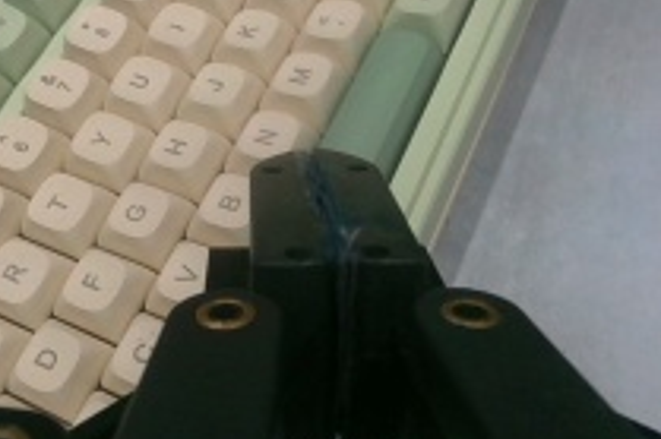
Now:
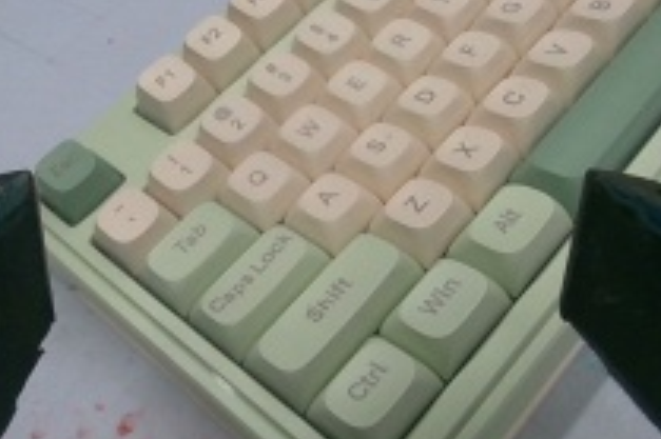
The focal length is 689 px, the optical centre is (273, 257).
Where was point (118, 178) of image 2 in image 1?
out of view
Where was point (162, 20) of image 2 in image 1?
out of view
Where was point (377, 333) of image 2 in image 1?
out of view
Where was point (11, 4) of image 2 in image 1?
out of view
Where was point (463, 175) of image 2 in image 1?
out of view
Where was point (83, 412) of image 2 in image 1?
out of view
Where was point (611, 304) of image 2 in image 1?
on the gripper
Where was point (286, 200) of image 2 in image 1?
out of view
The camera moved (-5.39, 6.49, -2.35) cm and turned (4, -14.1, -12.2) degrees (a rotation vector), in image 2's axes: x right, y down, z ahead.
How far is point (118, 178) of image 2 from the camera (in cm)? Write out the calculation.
Match in image 1: out of view, so can't triangulate
Estimated depth ≈ 18.8 cm
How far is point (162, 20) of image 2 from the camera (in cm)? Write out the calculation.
Match in image 1: out of view, so can't triangulate
Estimated depth ≈ 28.2 cm
